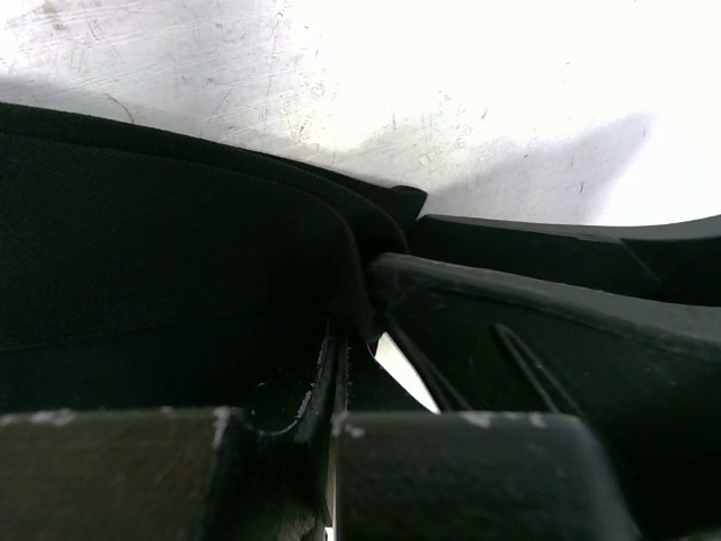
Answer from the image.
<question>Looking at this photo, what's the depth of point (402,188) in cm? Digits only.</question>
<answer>14.2</answer>
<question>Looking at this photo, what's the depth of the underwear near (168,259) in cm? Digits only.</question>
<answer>11.1</answer>
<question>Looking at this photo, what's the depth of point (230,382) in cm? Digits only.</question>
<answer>14.3</answer>
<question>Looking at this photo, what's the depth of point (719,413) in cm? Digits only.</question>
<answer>8.9</answer>
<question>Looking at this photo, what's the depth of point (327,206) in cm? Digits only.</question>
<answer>12.7</answer>
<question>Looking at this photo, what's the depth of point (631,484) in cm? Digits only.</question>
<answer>9.6</answer>
